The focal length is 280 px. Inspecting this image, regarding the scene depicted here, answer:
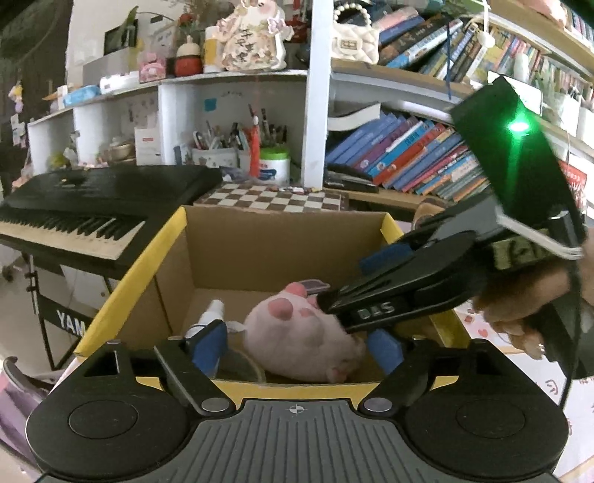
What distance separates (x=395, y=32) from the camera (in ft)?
1.42

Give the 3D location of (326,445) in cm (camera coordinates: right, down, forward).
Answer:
(0.6, 3.9, 4.7)

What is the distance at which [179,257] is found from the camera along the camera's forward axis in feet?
0.93

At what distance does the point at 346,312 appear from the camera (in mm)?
155

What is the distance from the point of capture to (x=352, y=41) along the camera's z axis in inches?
16.56

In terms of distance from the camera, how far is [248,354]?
0.22m

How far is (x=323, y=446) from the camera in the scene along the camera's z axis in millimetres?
47

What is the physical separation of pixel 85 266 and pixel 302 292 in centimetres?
41.2

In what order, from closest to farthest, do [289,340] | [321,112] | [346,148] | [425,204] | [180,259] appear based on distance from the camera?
[289,340] < [180,259] < [425,204] < [321,112] < [346,148]

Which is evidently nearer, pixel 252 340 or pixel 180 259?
pixel 252 340

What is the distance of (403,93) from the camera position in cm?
60.0

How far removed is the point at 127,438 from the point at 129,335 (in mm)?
155

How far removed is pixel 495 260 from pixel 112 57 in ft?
3.91

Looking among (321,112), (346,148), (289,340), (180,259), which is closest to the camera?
(289,340)

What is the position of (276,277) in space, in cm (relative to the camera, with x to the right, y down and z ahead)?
(-2.7, 2.5, 33.9)

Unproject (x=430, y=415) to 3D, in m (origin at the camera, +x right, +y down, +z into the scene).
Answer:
(0.031, 0.037, 0.052)

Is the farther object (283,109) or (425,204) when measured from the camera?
(283,109)

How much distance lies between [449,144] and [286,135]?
0.46 m

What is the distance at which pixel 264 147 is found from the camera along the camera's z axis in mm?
690

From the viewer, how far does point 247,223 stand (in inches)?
11.84

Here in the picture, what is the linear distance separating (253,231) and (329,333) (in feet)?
0.48

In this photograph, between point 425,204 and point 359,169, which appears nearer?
point 425,204

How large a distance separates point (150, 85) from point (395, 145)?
64.6cm
